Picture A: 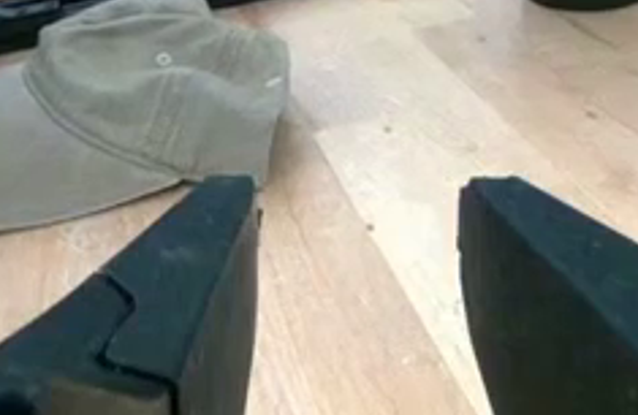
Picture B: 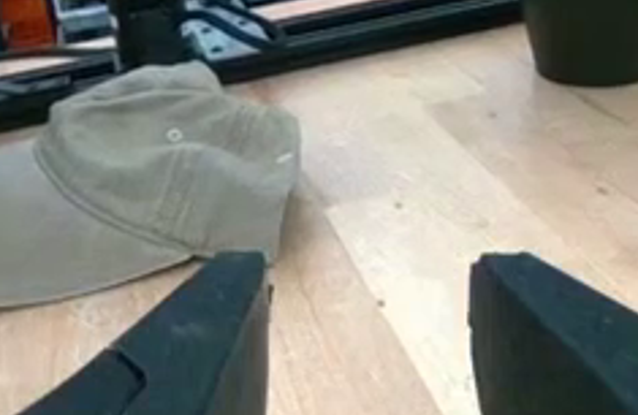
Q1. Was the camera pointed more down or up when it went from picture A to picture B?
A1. up

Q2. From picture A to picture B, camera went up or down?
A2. up

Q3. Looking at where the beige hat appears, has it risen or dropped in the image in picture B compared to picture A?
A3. dropped

